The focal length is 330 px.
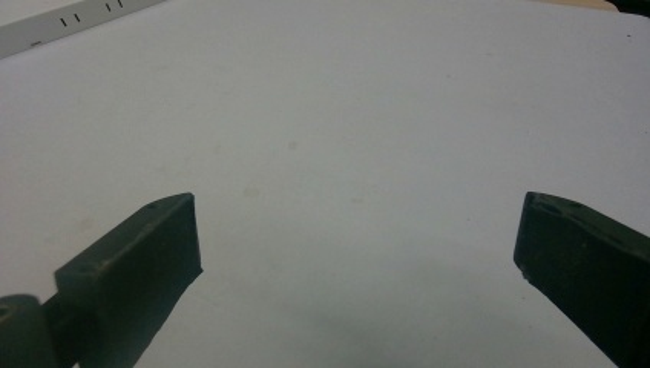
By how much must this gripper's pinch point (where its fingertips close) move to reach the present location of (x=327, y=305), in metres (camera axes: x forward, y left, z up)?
(0.029, 0.008, -0.045)

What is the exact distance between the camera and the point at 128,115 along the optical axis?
0.798 feet

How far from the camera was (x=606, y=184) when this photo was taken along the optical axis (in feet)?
0.59

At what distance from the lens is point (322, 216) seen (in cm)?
17.3

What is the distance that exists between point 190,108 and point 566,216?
238mm

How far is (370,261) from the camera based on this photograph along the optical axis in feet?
0.51

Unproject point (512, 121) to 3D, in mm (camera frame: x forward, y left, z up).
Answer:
(218, -124, 41)

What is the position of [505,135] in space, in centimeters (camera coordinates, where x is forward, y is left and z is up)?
(20.9, -11.4, 3.0)

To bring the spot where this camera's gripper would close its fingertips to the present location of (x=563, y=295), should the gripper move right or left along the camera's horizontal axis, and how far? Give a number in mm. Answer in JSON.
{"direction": "right", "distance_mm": 47}

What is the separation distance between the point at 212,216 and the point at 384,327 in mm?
101

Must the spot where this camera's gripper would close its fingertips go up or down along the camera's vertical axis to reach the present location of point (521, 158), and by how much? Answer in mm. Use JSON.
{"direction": "up", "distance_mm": 21}

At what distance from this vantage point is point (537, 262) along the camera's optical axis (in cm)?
8.4

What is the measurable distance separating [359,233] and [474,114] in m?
0.13

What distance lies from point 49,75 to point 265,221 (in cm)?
26.8

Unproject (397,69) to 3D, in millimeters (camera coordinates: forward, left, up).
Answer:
(269, -59, 92)

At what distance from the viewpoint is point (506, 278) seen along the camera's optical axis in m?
0.15

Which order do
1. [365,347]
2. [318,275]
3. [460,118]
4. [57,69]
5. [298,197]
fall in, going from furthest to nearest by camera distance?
1. [57,69]
2. [460,118]
3. [298,197]
4. [318,275]
5. [365,347]

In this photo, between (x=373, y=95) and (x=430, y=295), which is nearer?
(x=430, y=295)

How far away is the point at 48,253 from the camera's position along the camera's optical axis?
0.540ft

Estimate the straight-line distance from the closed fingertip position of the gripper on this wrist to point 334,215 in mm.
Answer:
61

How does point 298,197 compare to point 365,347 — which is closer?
point 365,347

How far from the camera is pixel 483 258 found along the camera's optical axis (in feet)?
0.50

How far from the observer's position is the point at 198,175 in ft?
0.65

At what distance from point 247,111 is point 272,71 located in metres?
0.06

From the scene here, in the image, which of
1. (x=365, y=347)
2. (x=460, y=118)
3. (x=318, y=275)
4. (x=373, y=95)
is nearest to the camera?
(x=365, y=347)

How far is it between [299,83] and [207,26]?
168 mm

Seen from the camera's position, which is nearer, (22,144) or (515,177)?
(515,177)
